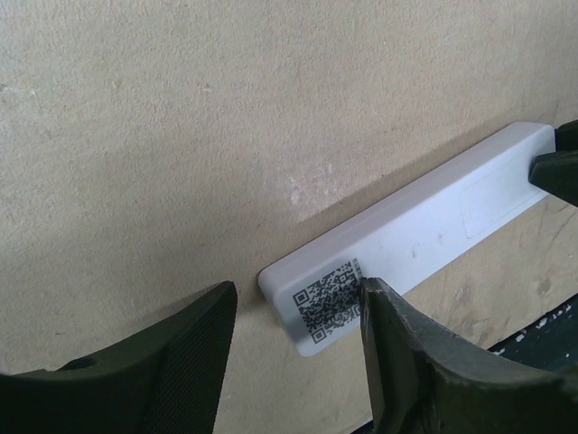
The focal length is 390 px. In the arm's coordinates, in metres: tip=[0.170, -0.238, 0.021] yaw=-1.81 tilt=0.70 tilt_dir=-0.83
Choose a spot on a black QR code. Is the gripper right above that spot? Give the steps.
Black QR code: at (326, 300)
Spot straight below the gripper: (302, 284)
Gap right in the picture ≈ 0.006 m
Gap up in the picture ≈ -0.005 m
Picture right, in the arm's axes = (cos(yaw), sin(yaw)) = (cos(-1.81), sin(-1.81)) = (-0.237, -0.972)
Picture up, in the arm's axes = (-sin(yaw), cos(yaw)) = (0.972, -0.237)
Move = gap right * picture right + gap up * picture up = 0.006 * (-0.237, -0.972) + (-0.005) * (0.972, -0.237) = (-0.006, -0.005) m
Goal = tip + move = (0.170, -0.238) + (-0.006, -0.005) = (0.164, -0.243) m
Distance to move = sqrt((-0.006)^2 + (-0.005)^2) = 0.008 m
Lined up (within 0.02 m)? 0.008 < 0.02, so yes
